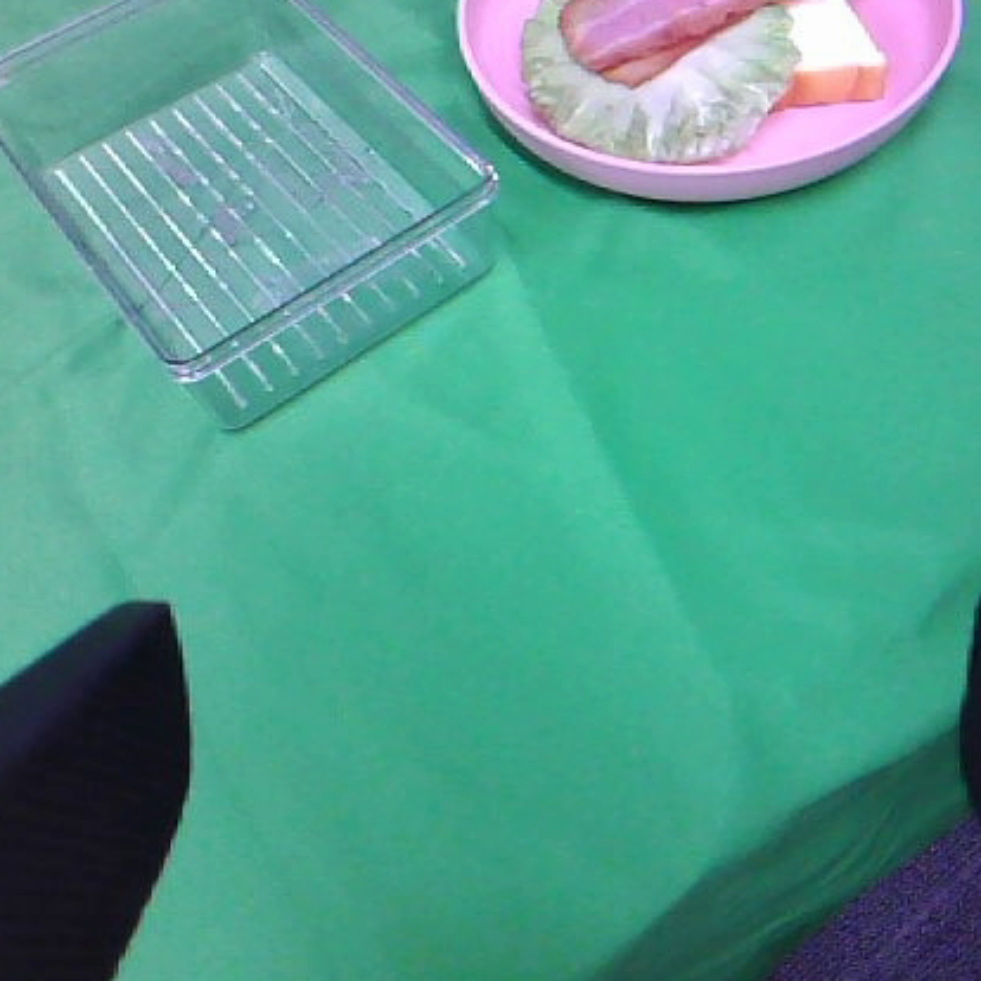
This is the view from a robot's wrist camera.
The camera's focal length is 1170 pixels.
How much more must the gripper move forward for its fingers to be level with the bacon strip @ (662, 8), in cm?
Roughly 40.4 centimeters ahead of the tips.

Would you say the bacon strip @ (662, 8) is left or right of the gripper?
Right, that's it.

